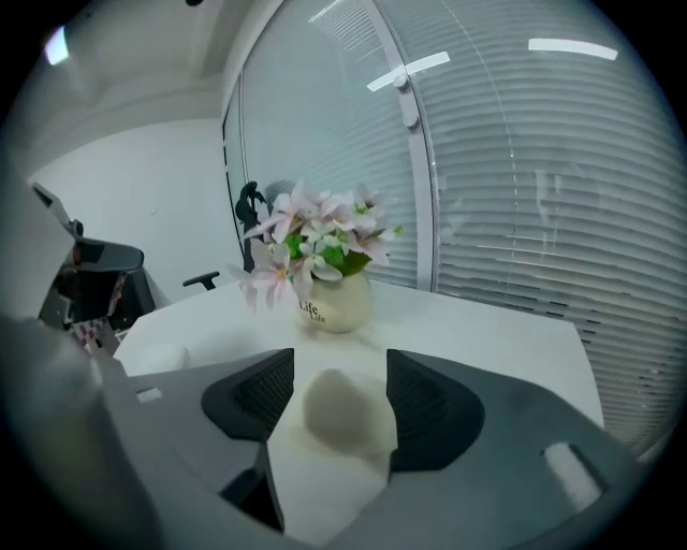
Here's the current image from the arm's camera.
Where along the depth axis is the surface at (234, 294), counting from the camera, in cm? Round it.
approximately 40 cm
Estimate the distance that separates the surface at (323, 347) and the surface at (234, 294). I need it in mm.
approximately 346 mm
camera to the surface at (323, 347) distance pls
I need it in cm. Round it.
approximately 19 cm
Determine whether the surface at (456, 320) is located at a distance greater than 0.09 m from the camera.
yes
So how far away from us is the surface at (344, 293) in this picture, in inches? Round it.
approximately 8 in
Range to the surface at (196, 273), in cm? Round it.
approximately 149 cm
